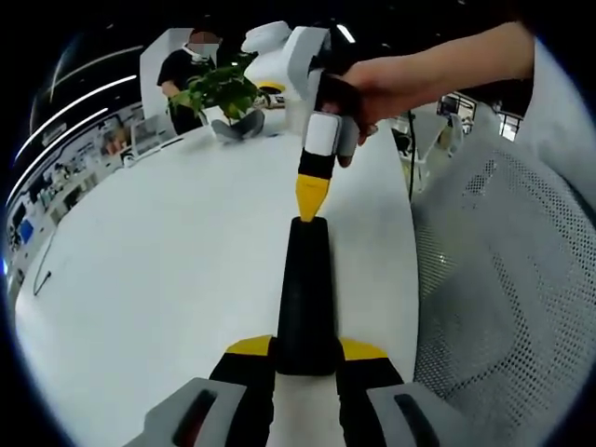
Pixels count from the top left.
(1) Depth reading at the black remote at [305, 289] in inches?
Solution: 5.1 inches
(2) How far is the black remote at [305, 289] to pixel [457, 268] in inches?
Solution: 5.0 inches
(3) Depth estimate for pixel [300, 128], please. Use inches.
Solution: 20.9 inches
